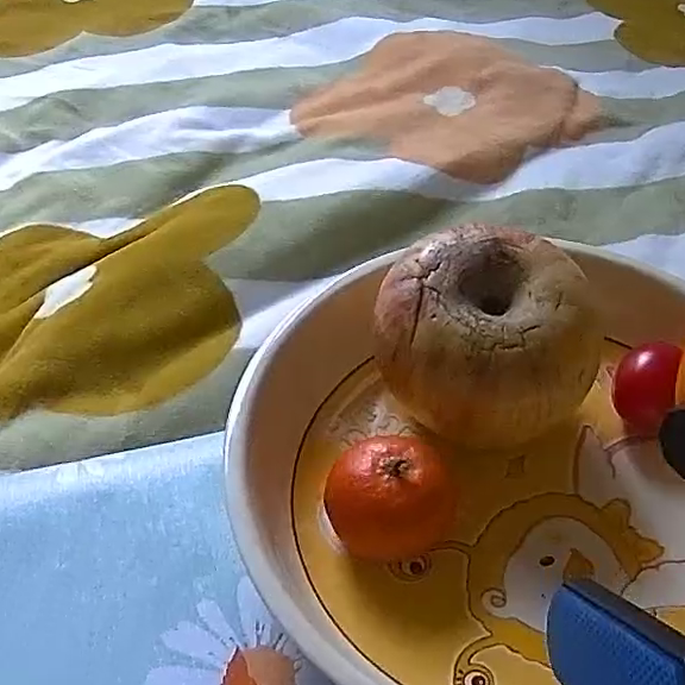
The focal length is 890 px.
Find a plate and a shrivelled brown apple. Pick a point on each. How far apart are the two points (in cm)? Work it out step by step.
Plate: pixel (438, 641), depth: about 24.3 cm
Shrivelled brown apple: pixel (490, 334), depth: about 24.8 cm
Gap across the image: about 8.9 cm
Depth gap = 24.8 - 24.3 = 0.5 cm
Straight-line distance = sqrt(gap across the image^2 + depth gap^2) = sqrt(8.9^2 + 0.5^2) = 8.9 cm
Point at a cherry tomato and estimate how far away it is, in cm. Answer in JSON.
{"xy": [648, 372], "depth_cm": 27.7}
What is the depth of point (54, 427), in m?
0.532
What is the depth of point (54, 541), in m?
0.279
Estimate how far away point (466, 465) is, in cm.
28.3
